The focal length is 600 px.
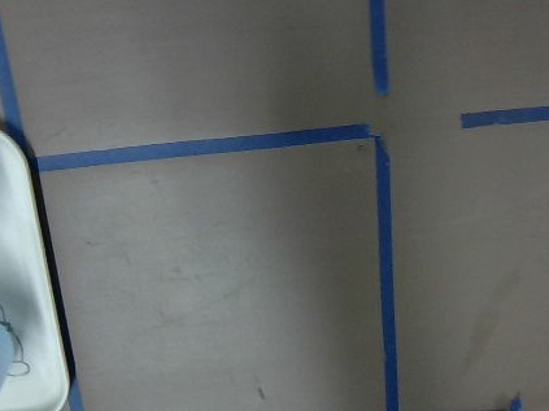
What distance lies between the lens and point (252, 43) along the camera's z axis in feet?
1.293

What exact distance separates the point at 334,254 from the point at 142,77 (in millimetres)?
179

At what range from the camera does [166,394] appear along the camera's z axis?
456 mm

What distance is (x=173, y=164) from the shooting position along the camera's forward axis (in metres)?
0.412

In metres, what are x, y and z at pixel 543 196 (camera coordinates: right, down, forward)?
(0.197, -0.007, 0.431)

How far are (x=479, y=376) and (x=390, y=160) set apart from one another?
19.4 cm

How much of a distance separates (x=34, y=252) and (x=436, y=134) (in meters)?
0.289

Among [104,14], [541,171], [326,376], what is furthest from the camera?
[326,376]

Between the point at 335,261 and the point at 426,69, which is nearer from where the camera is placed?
the point at 426,69

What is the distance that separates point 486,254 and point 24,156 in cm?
32.9

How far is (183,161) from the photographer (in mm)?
412

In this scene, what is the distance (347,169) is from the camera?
41.8 centimetres

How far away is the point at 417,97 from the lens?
0.408 m

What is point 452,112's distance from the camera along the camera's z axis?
411 mm

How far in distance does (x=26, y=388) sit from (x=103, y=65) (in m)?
0.241

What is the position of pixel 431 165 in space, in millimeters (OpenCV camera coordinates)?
(111, -28, 420)

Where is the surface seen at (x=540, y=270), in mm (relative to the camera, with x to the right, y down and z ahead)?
(203, 49, 445)

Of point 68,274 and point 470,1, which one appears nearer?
point 470,1

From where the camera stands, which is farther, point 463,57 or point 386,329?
point 386,329

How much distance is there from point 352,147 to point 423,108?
0.056 metres

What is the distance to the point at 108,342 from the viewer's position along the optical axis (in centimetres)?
44.3

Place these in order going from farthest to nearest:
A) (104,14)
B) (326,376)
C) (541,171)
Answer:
(326,376)
(541,171)
(104,14)

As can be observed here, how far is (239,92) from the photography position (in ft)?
1.318
